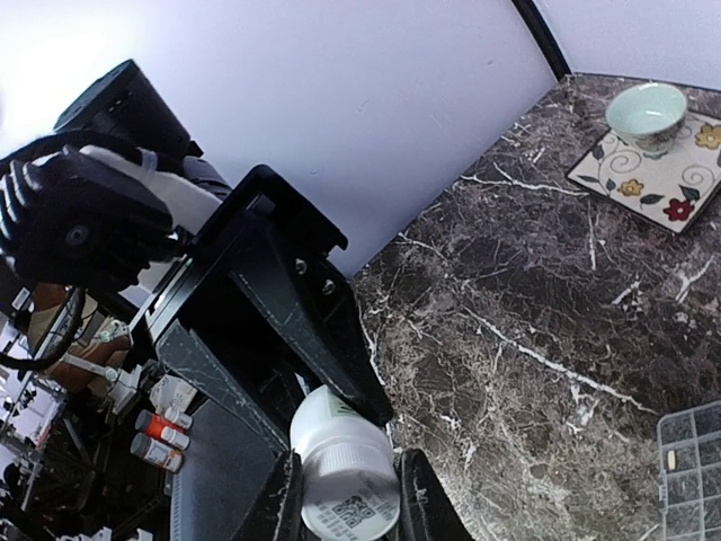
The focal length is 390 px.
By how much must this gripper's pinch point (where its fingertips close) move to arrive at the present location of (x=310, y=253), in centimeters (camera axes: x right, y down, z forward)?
(-1.7, -6.0, 7.0)

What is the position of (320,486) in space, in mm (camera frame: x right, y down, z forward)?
(-7, 50, 80)

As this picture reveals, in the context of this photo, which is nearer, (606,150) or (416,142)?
(606,150)

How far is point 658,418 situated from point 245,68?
721 mm

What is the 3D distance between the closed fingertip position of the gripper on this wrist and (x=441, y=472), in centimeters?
32.4

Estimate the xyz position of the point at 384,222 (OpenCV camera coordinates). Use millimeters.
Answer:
(68, -96, 751)

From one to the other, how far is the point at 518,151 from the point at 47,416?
160.49 inches

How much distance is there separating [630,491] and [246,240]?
1.114 ft

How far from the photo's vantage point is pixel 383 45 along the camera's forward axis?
0.611 metres

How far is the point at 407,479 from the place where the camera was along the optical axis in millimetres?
79

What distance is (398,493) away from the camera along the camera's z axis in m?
0.081

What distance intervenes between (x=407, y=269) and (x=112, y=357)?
1.109 metres

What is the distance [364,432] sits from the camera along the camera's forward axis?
0.099 meters

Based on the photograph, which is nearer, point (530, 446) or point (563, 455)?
point (563, 455)

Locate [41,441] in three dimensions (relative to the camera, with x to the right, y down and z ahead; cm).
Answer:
(-269.7, 148.0, 239.1)

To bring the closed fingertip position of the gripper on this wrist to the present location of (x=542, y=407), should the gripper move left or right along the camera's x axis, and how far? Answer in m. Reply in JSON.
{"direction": "right", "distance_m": 0.189}

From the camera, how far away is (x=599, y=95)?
548 millimetres

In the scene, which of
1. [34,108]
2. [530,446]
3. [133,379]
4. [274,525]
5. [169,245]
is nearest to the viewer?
[274,525]

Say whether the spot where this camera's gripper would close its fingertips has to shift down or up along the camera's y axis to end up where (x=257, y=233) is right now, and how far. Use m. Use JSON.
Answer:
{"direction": "up", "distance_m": 0.065}

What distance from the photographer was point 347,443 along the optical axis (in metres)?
0.091

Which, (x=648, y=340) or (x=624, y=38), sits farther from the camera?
(x=624, y=38)

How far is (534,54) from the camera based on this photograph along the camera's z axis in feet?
2.238

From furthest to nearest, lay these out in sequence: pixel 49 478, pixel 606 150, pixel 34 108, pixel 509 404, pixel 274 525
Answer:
pixel 49 478
pixel 34 108
pixel 606 150
pixel 509 404
pixel 274 525

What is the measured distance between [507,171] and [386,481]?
624mm

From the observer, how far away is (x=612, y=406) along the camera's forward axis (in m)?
0.281

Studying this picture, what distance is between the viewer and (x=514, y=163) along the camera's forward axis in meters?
0.604

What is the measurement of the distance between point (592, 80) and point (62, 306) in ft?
4.035
